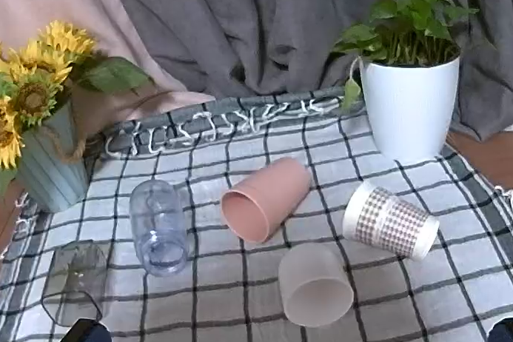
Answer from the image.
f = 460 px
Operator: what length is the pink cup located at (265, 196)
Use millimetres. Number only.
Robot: 121
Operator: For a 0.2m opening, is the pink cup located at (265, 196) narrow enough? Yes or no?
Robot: Yes.
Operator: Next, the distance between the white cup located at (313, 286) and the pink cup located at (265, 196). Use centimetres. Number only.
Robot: 14.1
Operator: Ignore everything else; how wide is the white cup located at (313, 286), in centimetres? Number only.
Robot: 6.5
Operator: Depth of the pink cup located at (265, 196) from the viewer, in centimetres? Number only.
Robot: 52.9
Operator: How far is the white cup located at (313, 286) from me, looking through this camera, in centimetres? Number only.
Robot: 43.0
